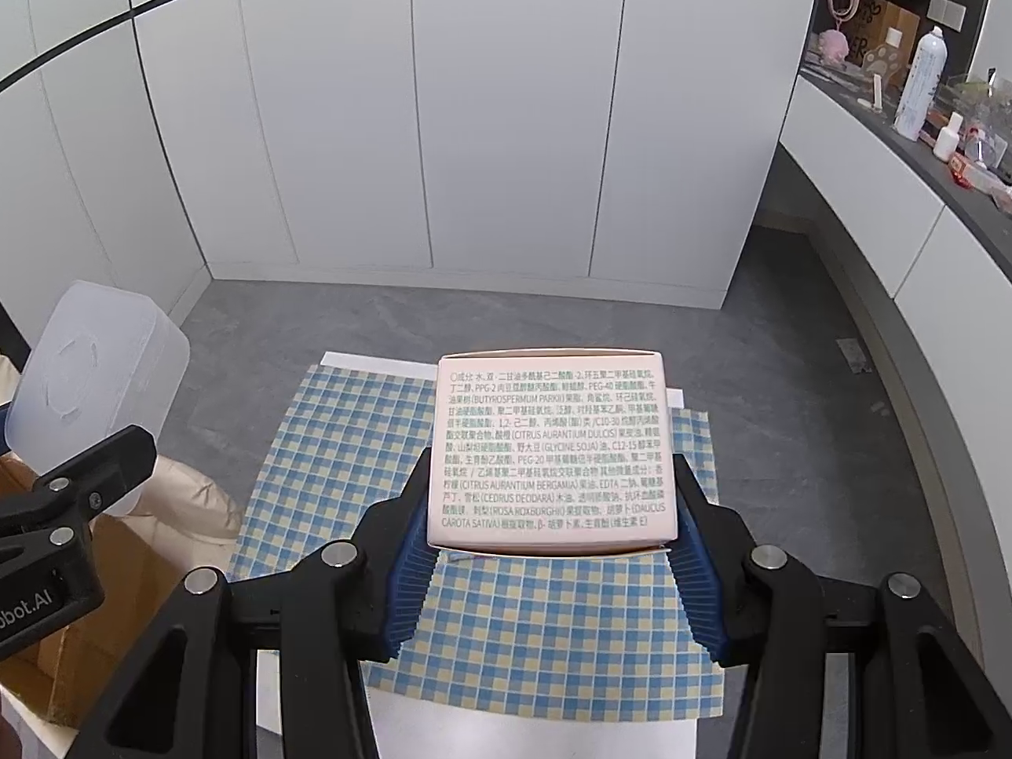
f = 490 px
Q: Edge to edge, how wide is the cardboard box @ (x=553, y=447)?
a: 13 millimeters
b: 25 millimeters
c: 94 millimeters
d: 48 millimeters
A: d
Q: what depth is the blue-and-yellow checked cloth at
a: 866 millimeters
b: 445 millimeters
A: b
